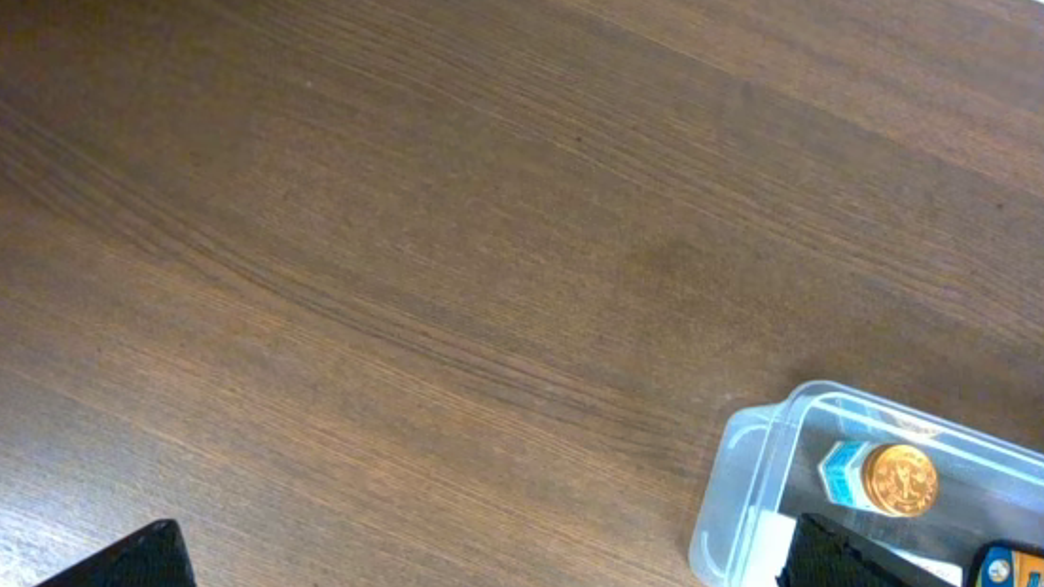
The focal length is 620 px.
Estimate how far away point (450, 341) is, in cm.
39.7
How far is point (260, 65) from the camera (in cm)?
41.8
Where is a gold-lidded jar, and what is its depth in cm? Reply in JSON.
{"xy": [899, 472], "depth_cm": 34.0}
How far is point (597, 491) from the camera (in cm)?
38.8
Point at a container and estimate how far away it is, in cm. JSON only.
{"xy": [1020, 498], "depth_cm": 39.7}
